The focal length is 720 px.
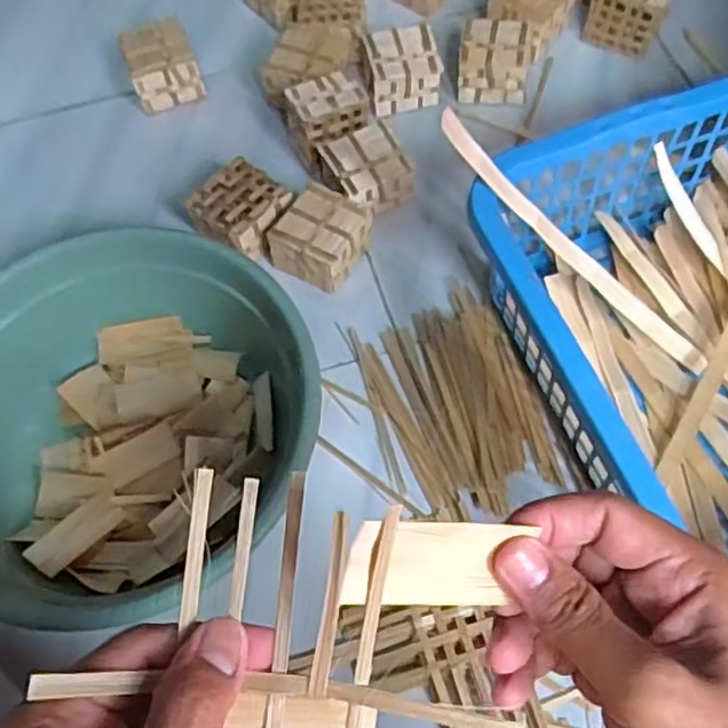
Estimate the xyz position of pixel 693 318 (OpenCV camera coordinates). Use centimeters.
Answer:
(28.4, -3.9, 61.8)

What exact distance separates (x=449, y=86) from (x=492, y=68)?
5.0 cm

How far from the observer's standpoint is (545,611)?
24.3 centimetres

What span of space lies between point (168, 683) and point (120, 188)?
2.022ft

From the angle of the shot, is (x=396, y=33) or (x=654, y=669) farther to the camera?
(x=396, y=33)

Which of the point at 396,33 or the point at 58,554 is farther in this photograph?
the point at 396,33

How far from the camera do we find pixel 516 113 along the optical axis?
29.73 inches

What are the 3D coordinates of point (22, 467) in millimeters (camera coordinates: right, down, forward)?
(-278, 84, 583)

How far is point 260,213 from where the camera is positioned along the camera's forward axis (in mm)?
647

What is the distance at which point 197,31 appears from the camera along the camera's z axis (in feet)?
2.624

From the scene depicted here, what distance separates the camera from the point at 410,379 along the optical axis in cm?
62.4

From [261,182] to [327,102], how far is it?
102 mm

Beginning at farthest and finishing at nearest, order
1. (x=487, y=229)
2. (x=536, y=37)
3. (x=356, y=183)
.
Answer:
(x=536, y=37), (x=356, y=183), (x=487, y=229)

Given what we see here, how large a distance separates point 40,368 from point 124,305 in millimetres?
85

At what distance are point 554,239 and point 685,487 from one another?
223mm

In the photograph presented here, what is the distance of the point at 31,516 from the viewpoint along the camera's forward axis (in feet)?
1.874

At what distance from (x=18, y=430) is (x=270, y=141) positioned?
1.235ft

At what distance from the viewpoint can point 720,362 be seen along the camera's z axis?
594 millimetres

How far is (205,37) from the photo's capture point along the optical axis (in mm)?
798

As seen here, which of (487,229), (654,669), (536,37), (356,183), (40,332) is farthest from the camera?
(536,37)

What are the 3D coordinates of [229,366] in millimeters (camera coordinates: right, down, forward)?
(-117, 2, 621)

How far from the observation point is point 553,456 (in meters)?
0.590
